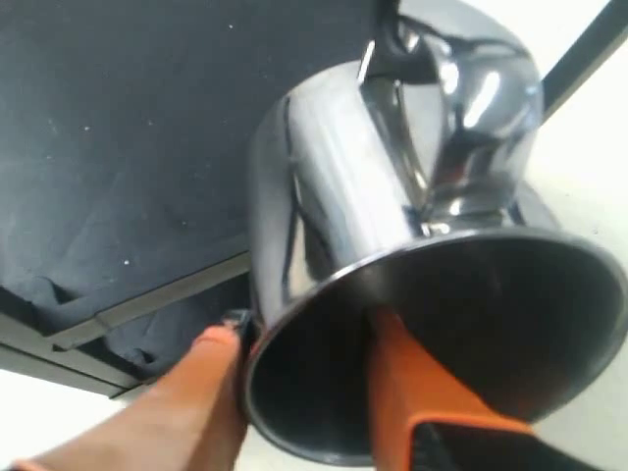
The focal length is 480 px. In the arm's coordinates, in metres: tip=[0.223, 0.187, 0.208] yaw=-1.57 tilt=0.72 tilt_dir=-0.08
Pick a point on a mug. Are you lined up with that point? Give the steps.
Mug: pixel (392, 195)
Spot straight below the gripper: (302, 353)
Gap right in the image ≈ 0.010 m
Gap up in the image ≈ 0.020 m
Image right, in the arm's axes = (cos(yaw), sin(yaw)) = (cos(-1.57), sin(-1.57)) = (0.001, -1.000)
Image up, in the arm's axes = (-sin(yaw), cos(yaw)) = (1.000, 0.001)
Move = gap right * image right + gap up * image up = 0.010 * (0.001, -1.000) + 0.020 * (1.000, 0.001) = (0.020, -0.010) m
Target = tip + move = (0.223, 0.187) + (0.020, -0.010) = (0.243, 0.177) m
Length of the move = sqrt(0.020^2 + (-0.010)^2) = 0.022 m
Lined up (within 0.02 m)? 0.022 >= 0.02, so no
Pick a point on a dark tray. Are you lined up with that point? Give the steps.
Dark tray: pixel (118, 118)
Spot straight below the gripper: (302, 353)
Gap right in the image ≈ -0.075 m
Gap up in the image ≈ 0.094 m
Image right, in the arm's axes = (cos(yaw), sin(yaw)) = (cos(-1.57), sin(-1.57)) = (0.001, -1.000)
Image up, in the arm's axes = (-sin(yaw), cos(yaw)) = (1.000, 0.001)
Move = gap right * image right + gap up * image up = -0.075 * (0.001, -1.000) + 0.094 * (1.000, 0.001) = (0.094, 0.075) m
Target = tip + move = (0.223, 0.187) + (0.094, 0.075) = (0.317, 0.262) m
Length of the move = sqrt(0.094^2 + 0.075^2) = 0.120 m
Lined up (within 0.02 m)? 0.120 >= 0.02, so no
